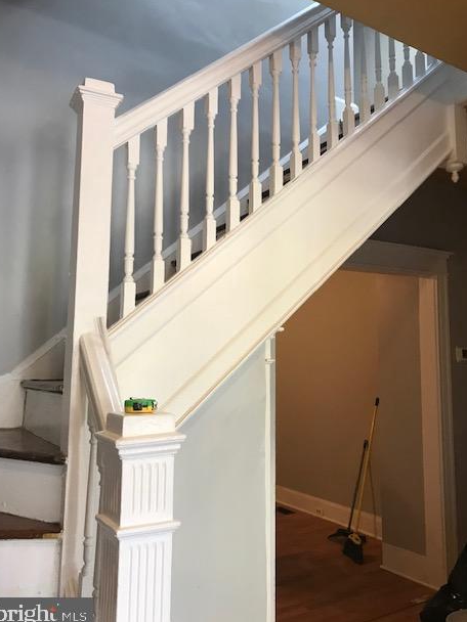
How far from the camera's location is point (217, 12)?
2916 mm

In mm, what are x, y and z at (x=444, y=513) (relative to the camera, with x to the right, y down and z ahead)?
(1279, 1223, 3086)

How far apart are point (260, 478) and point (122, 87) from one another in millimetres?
2014

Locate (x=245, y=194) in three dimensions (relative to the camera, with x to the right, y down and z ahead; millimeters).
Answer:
(63, -626, 2725)

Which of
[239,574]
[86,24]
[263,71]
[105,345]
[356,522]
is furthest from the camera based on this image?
[356,522]

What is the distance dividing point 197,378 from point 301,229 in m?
0.67

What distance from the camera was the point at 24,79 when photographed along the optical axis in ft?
7.49

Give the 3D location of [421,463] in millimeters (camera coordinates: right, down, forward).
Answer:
(1198, 975, 3247)

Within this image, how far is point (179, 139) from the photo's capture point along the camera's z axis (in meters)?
2.66

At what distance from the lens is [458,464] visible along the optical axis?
317cm

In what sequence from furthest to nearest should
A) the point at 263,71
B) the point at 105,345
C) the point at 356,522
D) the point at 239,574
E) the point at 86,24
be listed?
1. the point at 356,522
2. the point at 263,71
3. the point at 86,24
4. the point at 239,574
5. the point at 105,345

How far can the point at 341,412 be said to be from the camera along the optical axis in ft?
14.2

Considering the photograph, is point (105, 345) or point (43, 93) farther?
point (43, 93)

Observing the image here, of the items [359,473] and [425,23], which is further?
[359,473]

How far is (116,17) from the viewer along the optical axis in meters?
2.57

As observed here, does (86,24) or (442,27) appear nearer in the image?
(442,27)

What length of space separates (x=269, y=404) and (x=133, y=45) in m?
1.95

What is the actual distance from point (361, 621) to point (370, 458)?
1425 millimetres

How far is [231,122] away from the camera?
69.0 inches

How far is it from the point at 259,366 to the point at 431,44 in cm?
138

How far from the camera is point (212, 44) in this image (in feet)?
9.45

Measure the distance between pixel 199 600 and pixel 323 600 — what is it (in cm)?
130

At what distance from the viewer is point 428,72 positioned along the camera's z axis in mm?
2208
